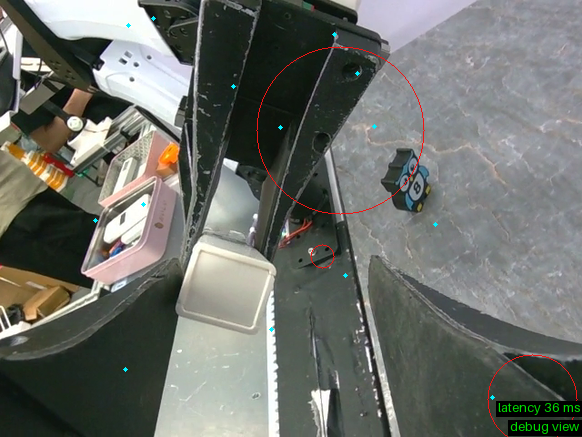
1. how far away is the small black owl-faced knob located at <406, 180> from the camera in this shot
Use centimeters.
43.3 centimeters
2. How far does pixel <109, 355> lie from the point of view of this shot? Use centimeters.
8.4 centimeters
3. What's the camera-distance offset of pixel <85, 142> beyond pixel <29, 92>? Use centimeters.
55.9 centimeters
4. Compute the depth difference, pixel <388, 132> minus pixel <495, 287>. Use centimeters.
19.7 centimeters
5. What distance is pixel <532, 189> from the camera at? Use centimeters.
40.2 centimeters
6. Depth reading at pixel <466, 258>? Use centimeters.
40.1 centimeters
